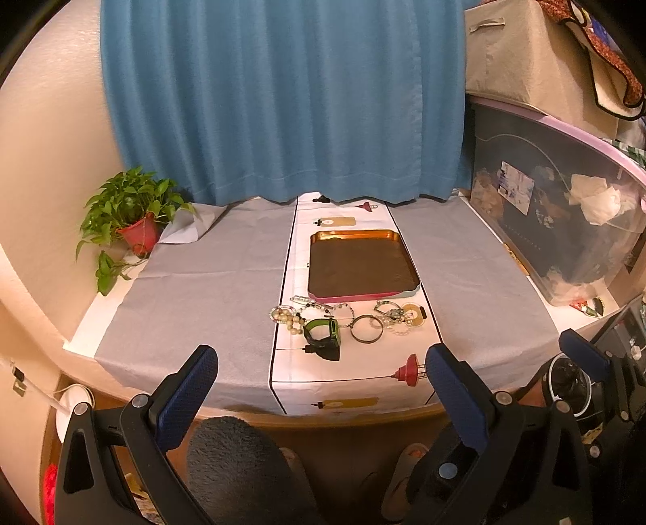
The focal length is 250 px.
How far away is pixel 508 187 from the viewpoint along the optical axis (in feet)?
1.837

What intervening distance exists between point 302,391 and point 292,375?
0.034 meters

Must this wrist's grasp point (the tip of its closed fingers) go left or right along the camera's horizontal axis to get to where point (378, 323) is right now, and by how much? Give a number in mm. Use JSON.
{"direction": "right", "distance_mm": 115}

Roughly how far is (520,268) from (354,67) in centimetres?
75.6

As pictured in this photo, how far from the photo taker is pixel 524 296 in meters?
0.475

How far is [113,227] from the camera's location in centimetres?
59.3

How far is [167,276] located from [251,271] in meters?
0.277

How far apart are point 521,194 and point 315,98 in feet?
2.239

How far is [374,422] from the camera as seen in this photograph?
2.517 ft

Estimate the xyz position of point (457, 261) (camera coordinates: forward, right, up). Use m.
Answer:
(0.595, 0.367, 0.033)

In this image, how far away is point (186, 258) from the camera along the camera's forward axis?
0.696m

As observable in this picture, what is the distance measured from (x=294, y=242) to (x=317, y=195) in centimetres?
30.9

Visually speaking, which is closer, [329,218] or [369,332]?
[369,332]

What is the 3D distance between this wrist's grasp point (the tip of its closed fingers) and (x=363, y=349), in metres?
0.335

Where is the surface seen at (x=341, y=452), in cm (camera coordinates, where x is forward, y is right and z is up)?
(69.5, 7.3, -61.4)

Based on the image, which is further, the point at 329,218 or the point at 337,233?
the point at 329,218

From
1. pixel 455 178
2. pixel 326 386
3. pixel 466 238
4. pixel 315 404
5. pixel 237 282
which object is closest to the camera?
pixel 326 386

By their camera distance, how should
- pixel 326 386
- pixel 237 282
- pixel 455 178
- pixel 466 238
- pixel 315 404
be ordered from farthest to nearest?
pixel 455 178 → pixel 466 238 → pixel 237 282 → pixel 315 404 → pixel 326 386

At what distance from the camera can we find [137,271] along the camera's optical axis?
2.209 ft

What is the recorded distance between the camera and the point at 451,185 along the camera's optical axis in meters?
0.774

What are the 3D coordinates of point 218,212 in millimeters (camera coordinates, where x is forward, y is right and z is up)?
(831, -370, 223)

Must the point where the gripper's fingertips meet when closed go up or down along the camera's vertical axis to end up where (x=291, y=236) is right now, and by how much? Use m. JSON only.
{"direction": "up", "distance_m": 0.146}

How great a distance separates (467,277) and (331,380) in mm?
418

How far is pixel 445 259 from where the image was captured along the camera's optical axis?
606mm

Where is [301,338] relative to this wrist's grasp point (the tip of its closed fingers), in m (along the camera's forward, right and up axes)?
(0.337, -0.037, -0.090)

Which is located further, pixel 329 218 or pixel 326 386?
pixel 329 218

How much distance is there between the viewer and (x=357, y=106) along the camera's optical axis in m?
0.626
